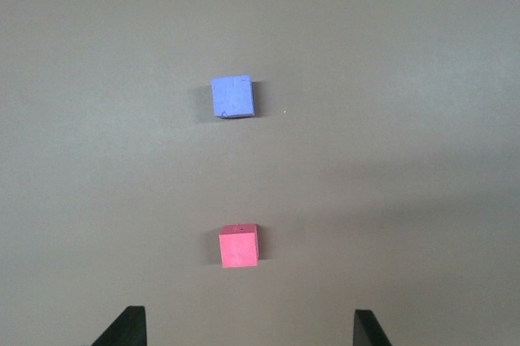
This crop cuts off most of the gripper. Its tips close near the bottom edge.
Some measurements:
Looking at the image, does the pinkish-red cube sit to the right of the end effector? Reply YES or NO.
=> NO
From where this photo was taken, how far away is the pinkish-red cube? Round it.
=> roughly 23 inches
